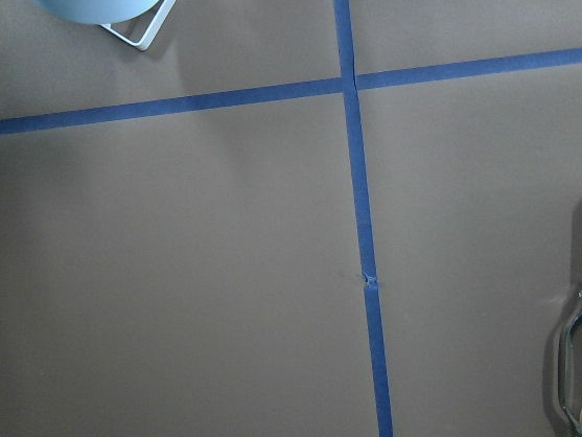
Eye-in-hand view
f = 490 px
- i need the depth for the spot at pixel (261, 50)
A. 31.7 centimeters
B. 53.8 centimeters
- A
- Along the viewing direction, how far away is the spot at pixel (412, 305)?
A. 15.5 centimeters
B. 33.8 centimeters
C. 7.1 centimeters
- B
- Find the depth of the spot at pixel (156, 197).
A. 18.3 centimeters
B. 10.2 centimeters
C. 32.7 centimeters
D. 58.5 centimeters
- C
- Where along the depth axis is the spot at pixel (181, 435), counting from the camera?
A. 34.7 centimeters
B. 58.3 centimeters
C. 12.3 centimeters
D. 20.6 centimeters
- A
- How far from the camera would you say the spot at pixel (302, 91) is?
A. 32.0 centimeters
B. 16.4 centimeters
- A
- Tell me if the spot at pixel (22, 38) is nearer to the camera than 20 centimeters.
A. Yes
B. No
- B
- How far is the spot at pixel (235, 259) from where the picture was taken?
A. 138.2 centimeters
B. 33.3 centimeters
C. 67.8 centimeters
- B
